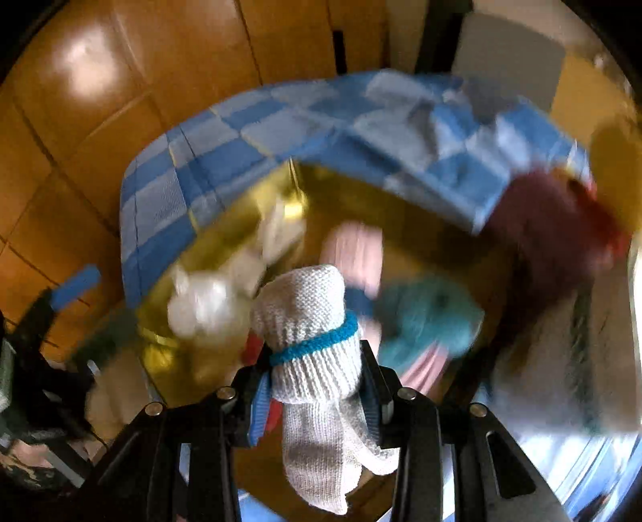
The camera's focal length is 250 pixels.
I need to know if the surface at column 271, row 302 is closer than 200 mm to the camera. Yes
Which object has the greater depth, the surface at column 385, row 344 or the surface at column 216, row 227? Answer in a sentence. The surface at column 216, row 227 is deeper.
What's the range from the camera to the surface at column 337, row 237 (mm)? Roughly is fine. Tell me briefly. Close to 189 mm.
depth of the surface at column 369, row 220
I need it in mm. Roughly is fine. Answer in a sentence. That's 270 mm.
How far does the camera sit from the surface at column 519, row 283 (mm)? Roughly is fine. Answer in a sentence. The depth is 162 mm.
distance from the surface at column 385, row 344 to the surface at column 271, row 302 (mm)? Roughly is fine. Tell me briefly. Roughly 91 mm in a straight line.
